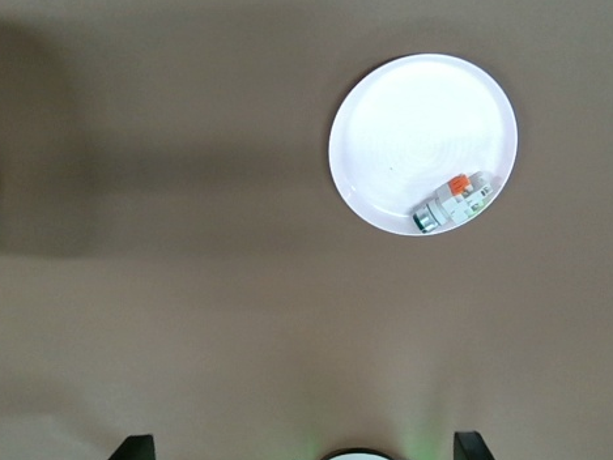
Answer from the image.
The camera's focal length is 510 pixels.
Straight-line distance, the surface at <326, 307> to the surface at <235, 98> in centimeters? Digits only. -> 26.3
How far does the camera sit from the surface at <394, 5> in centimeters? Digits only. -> 45.7
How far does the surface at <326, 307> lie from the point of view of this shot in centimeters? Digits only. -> 61.3
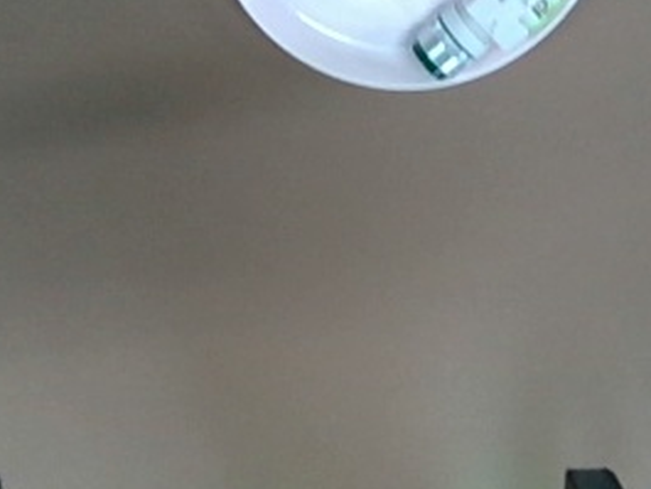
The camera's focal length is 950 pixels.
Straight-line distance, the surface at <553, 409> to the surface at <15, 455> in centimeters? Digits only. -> 34.1
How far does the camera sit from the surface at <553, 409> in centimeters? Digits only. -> 59.7
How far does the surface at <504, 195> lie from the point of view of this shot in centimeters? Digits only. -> 51.5
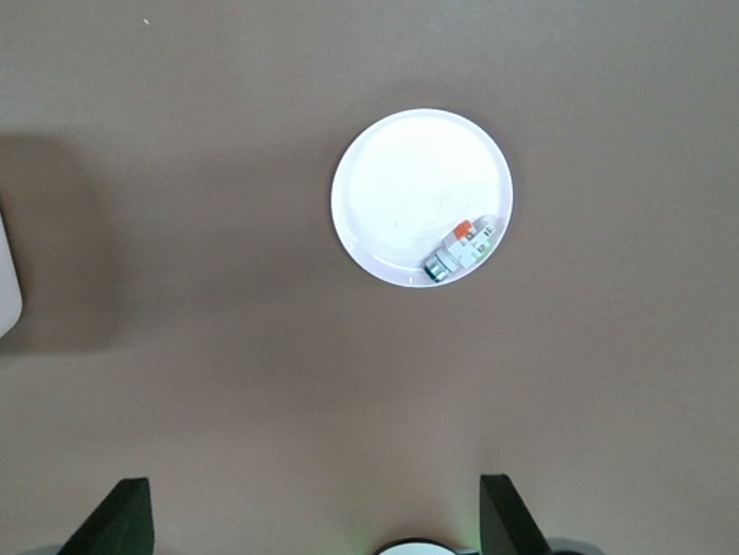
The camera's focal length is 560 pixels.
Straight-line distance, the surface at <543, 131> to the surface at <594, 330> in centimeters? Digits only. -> 23.4
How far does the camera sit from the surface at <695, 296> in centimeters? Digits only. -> 62.2
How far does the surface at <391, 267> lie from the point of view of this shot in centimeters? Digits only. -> 60.7
